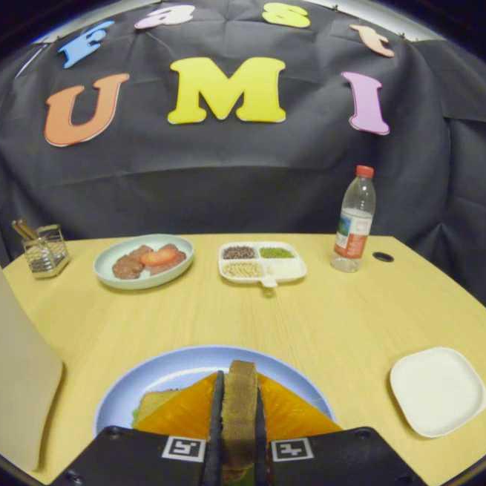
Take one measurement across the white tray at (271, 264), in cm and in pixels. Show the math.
Actual size ≈ 16.4 cm
Edge pixels: (218, 264), (305, 264)
Apparent size = 305 - 218 = 87 px
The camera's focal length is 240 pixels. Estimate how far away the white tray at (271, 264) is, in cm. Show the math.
Depth = focal length · actual size / apparent size = 240 · 16.4 / 87 = 45.2 cm
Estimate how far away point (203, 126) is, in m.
0.570
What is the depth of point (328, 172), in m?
0.668
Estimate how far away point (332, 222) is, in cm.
75.6
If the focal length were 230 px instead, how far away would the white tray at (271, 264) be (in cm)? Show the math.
Depth = focal length · actual size / apparent size = 230 · 16.4 / 87 = 43.4 cm
